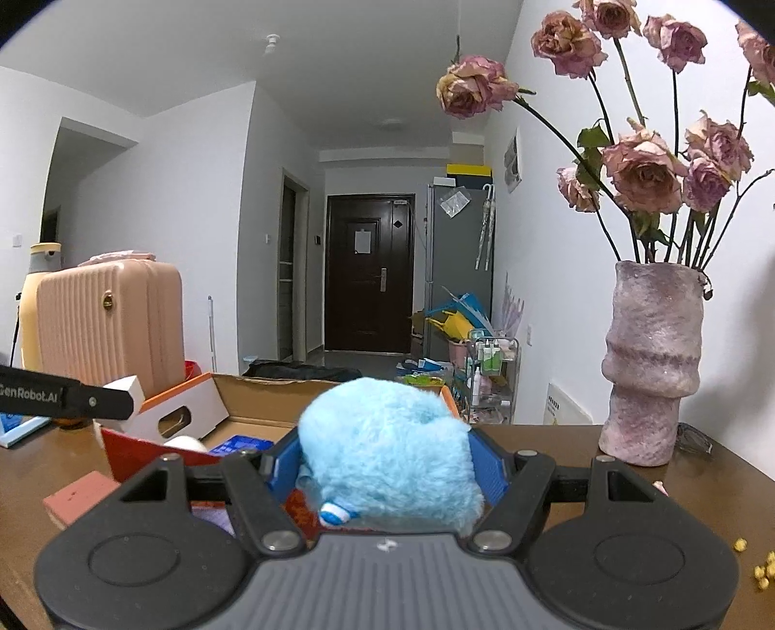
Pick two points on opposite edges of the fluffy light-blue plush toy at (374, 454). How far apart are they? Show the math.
True span ≈ 6.0 cm
Edges: (303, 452), (471, 459)
Span in the image = √((471 − 303)² + (459 − 452)²) = 168 px
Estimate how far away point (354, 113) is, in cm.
313.2
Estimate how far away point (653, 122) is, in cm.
50.2
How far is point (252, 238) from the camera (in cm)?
278.0
